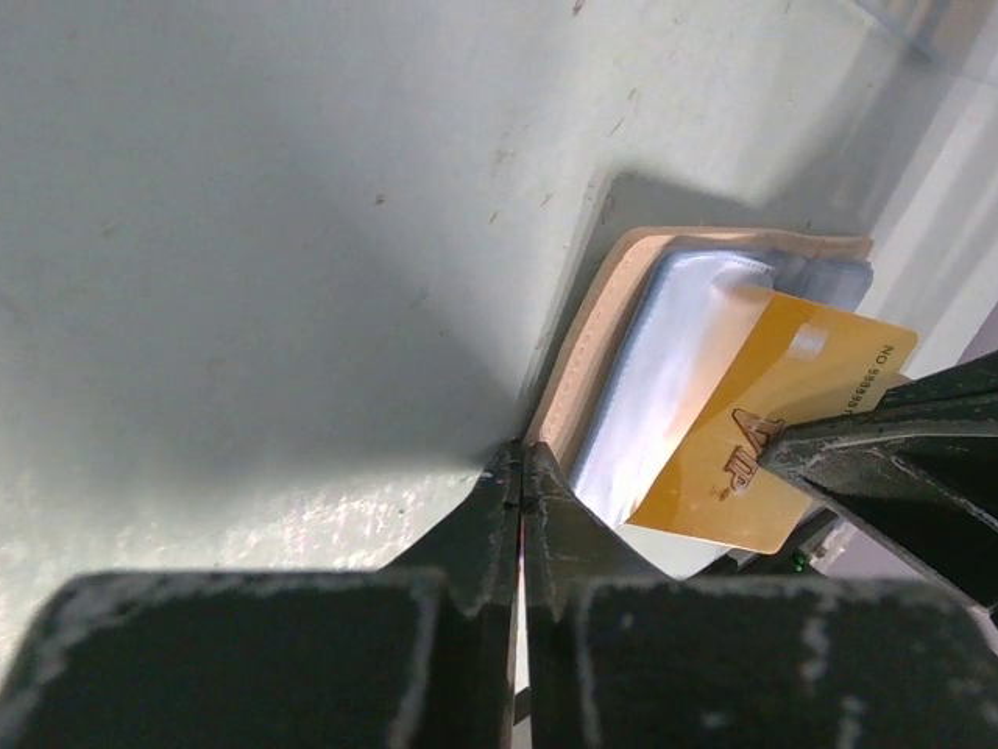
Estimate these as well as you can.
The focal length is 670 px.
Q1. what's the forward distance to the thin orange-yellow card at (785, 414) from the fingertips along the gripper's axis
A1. Around 32 millimetres to go.

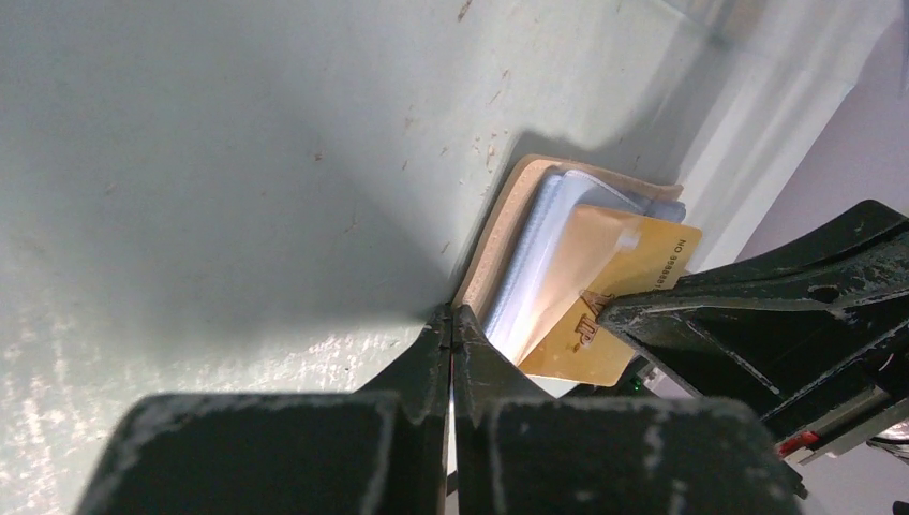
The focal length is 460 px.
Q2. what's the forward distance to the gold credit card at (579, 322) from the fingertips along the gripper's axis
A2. Around 22 millimetres to go.

